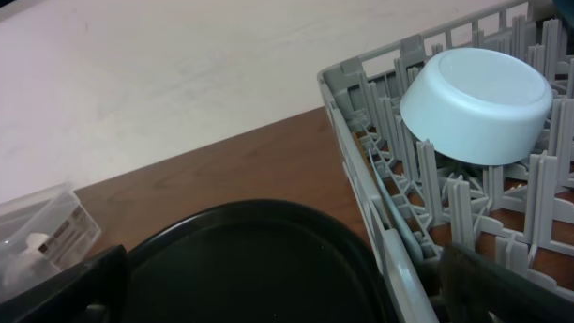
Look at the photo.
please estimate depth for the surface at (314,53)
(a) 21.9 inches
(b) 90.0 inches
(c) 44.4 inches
a
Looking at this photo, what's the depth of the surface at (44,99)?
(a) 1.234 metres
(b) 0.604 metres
b
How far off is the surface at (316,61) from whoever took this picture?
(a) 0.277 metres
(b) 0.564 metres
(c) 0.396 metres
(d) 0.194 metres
b
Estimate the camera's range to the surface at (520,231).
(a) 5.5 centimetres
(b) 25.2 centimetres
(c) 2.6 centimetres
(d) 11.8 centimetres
b
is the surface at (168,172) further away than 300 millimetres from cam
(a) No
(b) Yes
b
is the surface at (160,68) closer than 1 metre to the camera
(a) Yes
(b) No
a
